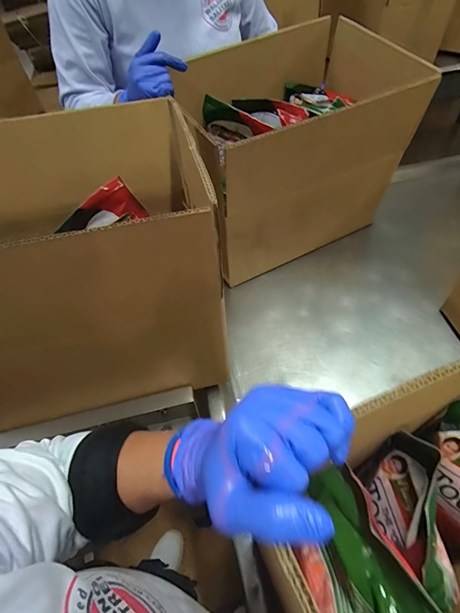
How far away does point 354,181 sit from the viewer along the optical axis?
0.68m

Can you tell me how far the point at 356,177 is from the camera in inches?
26.45

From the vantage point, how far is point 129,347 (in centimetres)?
42.4

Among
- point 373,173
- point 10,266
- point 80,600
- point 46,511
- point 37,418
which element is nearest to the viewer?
point 80,600

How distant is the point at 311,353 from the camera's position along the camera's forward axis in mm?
655

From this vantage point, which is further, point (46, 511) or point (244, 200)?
point (244, 200)

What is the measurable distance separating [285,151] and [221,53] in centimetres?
30.6

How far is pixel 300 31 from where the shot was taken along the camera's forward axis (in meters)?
0.69

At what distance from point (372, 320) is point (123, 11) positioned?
0.80 m

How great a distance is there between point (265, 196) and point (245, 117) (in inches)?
8.54

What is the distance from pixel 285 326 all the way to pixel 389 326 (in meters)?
0.20

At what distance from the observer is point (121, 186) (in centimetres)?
52.4

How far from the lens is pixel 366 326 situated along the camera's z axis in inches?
26.78

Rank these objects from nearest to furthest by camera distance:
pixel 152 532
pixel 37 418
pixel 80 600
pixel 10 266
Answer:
pixel 80 600, pixel 10 266, pixel 37 418, pixel 152 532

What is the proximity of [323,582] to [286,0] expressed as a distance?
141.2 cm

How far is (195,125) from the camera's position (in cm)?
51.5

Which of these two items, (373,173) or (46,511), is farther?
(373,173)

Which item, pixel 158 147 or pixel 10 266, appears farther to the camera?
pixel 158 147

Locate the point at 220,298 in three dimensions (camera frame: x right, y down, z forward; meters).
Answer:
(-0.011, -0.010, 0.412)

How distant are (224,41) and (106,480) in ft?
2.89

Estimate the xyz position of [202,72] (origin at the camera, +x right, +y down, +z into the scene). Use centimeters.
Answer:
(-5.5, -46.7, 68.5)

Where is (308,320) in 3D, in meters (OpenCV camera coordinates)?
(0.160, 0.029, 0.696)

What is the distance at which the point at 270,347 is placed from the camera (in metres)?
0.66
